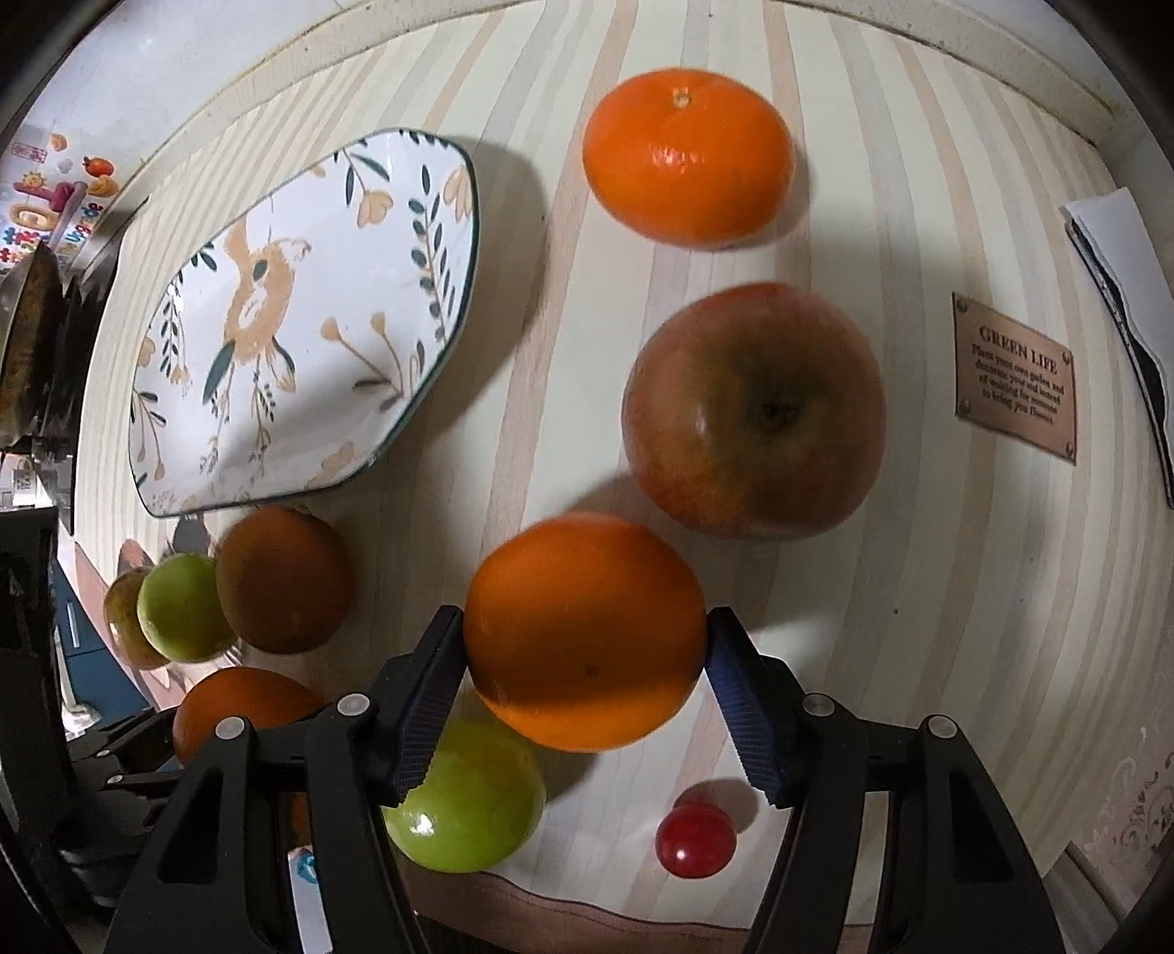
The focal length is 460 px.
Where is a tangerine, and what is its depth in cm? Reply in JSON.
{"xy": [585, 614], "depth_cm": 9.3}
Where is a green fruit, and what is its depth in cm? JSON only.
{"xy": [478, 803], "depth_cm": 10.5}
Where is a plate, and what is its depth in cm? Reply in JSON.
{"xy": [303, 332], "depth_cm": 16.1}
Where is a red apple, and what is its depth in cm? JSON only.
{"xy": [756, 395], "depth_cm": 7.3}
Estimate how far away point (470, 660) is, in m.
0.101
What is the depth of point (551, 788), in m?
0.143
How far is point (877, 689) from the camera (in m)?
0.118
